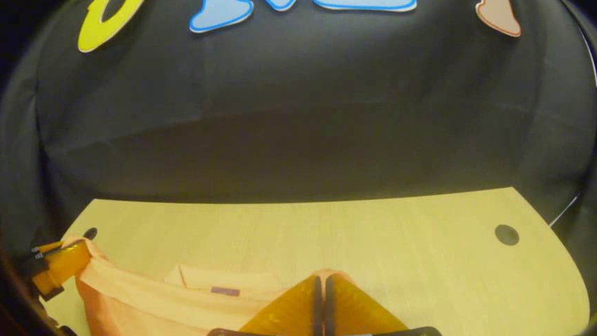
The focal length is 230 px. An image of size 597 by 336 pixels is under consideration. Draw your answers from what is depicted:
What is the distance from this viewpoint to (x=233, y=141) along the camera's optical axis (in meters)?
0.348

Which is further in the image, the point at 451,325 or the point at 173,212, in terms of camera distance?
the point at 173,212

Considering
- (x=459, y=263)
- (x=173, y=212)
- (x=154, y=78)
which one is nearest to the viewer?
(x=459, y=263)

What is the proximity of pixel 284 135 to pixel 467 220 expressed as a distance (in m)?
0.348

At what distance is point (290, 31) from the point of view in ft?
0.851

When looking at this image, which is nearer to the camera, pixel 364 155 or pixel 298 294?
pixel 298 294

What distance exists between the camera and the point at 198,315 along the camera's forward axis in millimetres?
184

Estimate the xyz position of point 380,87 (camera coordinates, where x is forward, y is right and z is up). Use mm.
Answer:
(293, 118, 137)

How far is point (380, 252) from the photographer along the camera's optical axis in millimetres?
269

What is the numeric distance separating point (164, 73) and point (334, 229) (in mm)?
404

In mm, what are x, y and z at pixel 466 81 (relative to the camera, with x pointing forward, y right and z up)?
(267, 274, 174)

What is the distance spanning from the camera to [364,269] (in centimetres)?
24.7

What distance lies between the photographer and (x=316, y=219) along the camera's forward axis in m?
0.344

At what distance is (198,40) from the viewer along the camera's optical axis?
267 mm

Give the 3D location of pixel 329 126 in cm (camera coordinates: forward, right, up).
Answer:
(33.0, 4.7, 7.2)

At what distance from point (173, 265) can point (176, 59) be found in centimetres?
36.2

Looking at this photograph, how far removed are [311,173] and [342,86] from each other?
16.8cm

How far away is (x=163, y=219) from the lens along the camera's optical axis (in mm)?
360

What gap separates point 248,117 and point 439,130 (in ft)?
1.030

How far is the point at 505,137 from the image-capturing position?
305mm

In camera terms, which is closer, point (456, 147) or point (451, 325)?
point (451, 325)

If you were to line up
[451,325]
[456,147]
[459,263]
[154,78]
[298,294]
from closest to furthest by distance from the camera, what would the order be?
[298,294], [451,325], [459,263], [154,78], [456,147]

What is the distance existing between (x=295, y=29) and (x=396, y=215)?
1.182ft
